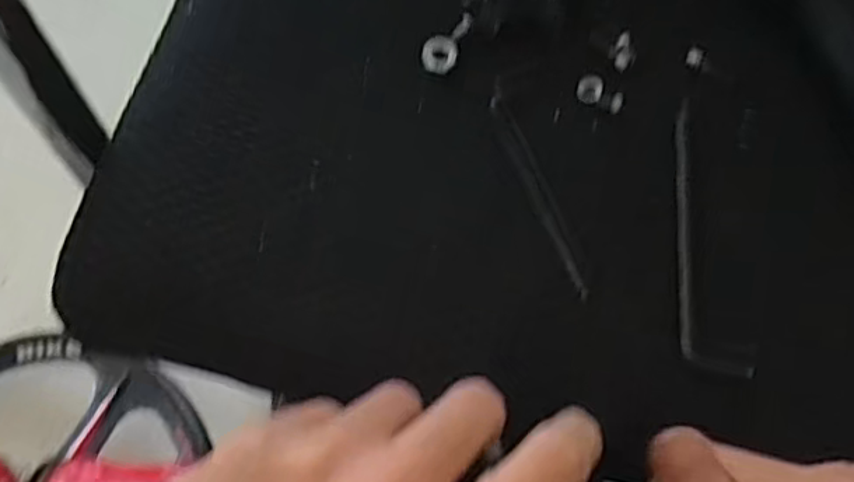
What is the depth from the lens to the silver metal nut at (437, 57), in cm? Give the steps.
Opposite edges: (439, 34), (439, 75)
Physical span across the view ~ 2.0 cm
Span in the image = 75 - 34 = 41 px
Focal length ~ 780 px
Distance = focal length * physical span / span in the image = 780 * 2.0 / 41 = 38.0 cm
